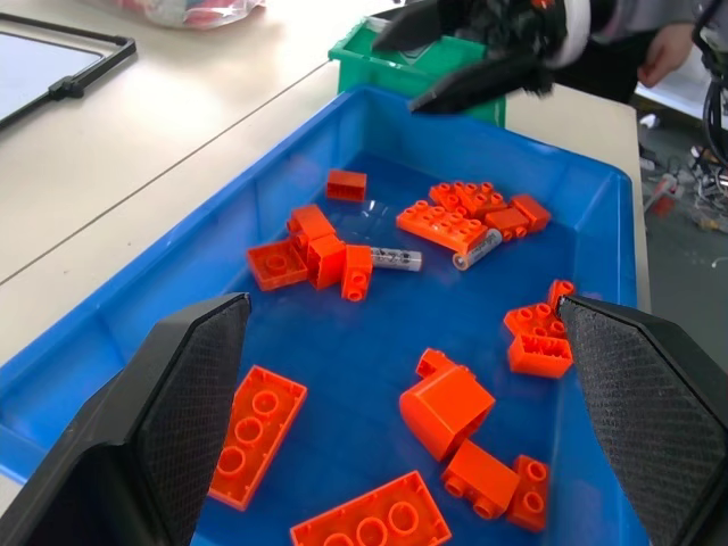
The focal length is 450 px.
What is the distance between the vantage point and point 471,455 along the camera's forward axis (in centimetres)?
20.3

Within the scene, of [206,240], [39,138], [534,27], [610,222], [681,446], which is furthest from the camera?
[39,138]

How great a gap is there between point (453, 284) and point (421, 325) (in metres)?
0.046

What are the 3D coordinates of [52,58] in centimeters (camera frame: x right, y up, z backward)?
(-29.8, 21.1, -41.8)

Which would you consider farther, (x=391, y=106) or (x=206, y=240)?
(x=391, y=106)

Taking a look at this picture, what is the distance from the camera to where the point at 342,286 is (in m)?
0.270

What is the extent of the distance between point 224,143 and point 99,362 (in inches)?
9.66

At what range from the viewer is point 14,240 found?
0.893 feet

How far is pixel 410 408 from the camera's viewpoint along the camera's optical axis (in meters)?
0.213

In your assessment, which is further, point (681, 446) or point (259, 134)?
point (259, 134)

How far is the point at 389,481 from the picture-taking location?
20.2cm

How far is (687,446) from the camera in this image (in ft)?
0.199

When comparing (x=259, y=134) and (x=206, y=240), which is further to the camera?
(x=259, y=134)

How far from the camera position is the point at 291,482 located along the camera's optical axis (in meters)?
0.195

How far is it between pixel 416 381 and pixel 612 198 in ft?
0.684

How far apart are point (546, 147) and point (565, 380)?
0.187 meters

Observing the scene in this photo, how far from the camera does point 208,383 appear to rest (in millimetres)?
76

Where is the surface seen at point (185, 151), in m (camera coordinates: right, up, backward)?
(-0.147, 0.105, -0.364)

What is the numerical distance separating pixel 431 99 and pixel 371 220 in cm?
10.0

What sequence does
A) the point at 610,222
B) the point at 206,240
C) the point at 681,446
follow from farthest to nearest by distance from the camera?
1. the point at 610,222
2. the point at 206,240
3. the point at 681,446

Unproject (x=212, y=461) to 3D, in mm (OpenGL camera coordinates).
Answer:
(-27, -32, -79)

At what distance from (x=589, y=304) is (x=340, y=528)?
5.48 inches

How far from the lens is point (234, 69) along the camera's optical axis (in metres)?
0.487
